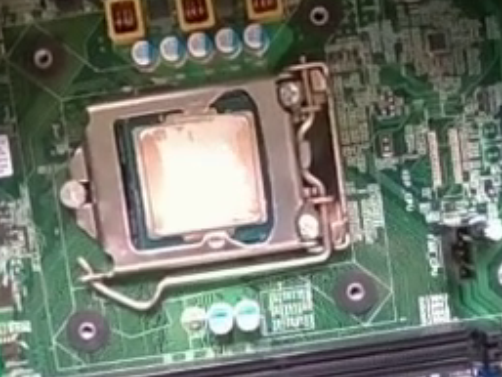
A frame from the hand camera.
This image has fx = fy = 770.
### For a two-finger grasp, how wide is the processor socket @ <208, 182>, in m?
roughly 0.052 m

### What does the processor socket @ <208, 182> measure lengthwise, in m?
roughly 0.072 m

### Depth reading at the exposed motherboard, in m?
roughly 0.210 m

